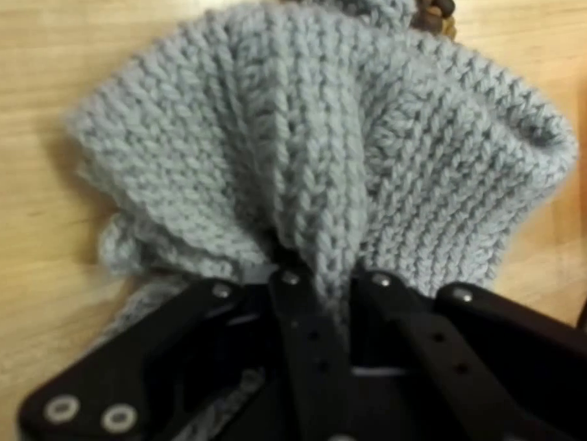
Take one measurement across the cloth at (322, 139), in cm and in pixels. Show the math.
Real size ≈ 7.8 cm
Edges: (293, 0), (351, 273)
Apparent size = √((351 − 293)² + (273 − 0)²) = 279 px
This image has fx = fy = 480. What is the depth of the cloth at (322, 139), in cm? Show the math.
Distance = focal length × real size ÷ apparent size = 480 × 7.8 ÷ 279 = 13.4 cm
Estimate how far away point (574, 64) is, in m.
0.23
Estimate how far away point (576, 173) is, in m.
0.24
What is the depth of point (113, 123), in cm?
12.5
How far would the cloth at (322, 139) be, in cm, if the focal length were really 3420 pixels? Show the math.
Distance = focal length × real size ÷ apparent size = 3420 × 7.8 ÷ 279 = 95.6 cm
